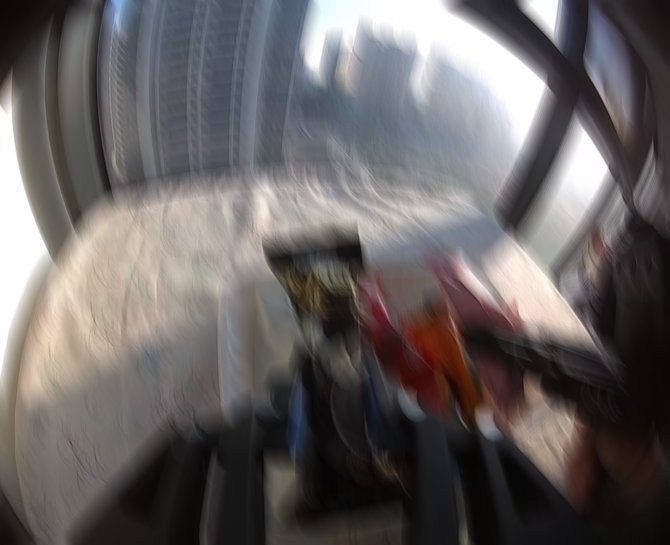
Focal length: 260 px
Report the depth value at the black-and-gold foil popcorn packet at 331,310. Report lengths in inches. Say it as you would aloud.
four inches
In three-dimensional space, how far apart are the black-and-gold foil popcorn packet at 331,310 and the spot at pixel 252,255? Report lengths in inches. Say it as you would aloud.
seven inches
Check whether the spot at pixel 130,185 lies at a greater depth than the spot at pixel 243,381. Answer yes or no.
yes
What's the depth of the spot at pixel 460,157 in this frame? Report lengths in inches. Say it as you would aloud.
twenty-one inches
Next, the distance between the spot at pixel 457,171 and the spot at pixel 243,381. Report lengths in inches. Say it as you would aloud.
twenty-seven inches
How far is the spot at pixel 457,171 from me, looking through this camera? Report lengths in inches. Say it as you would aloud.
twenty-two inches
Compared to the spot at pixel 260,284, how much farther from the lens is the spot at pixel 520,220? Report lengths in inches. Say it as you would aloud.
seventeen inches
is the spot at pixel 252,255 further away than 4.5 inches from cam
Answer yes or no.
yes
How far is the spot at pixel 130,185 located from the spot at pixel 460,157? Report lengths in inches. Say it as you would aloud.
thirty-one inches
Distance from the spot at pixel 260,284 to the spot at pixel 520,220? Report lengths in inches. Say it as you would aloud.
thirty-two inches
